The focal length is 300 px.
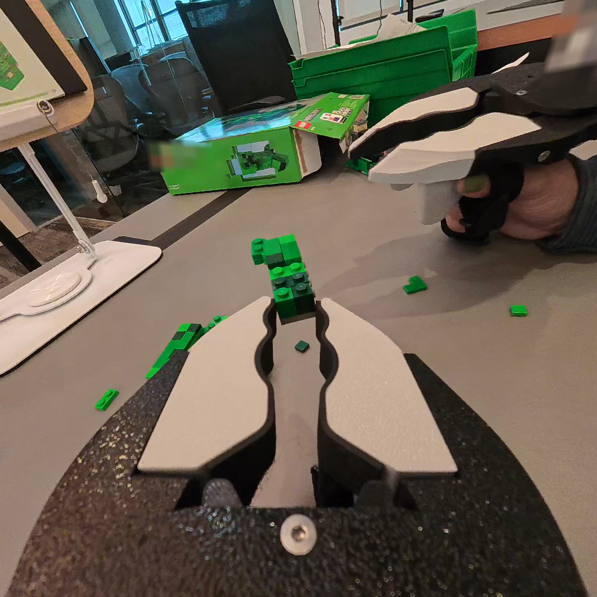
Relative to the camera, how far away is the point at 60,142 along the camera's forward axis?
293.5 cm

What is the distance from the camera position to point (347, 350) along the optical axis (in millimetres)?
95

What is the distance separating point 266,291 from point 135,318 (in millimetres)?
134

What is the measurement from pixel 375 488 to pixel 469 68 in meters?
0.760

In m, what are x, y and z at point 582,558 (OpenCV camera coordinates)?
(0.108, 0.099, 0.109)

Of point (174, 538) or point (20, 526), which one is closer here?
point (174, 538)

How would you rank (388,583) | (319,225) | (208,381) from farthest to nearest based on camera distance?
(319,225), (208,381), (388,583)

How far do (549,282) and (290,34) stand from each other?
4.671 m

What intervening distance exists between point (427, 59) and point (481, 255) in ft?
1.356

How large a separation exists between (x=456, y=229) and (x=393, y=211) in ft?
0.333

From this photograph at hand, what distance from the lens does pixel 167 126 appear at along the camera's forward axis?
324.3 centimetres

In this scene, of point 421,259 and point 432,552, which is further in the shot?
point 421,259

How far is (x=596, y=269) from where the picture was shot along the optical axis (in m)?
0.223

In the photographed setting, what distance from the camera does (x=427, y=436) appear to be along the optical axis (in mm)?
68

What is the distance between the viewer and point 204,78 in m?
3.326

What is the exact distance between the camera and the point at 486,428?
70 mm

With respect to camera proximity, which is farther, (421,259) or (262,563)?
(421,259)

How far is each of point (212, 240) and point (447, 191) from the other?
0.935 ft

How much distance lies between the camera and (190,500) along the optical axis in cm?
5.8

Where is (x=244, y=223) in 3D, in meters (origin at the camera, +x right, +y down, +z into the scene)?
(-0.073, -0.098, 0.417)

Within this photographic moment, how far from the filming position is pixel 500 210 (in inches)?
8.53

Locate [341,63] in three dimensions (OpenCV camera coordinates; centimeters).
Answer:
(7.4, -40.5, 56.8)

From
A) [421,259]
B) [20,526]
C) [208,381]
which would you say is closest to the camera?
[208,381]
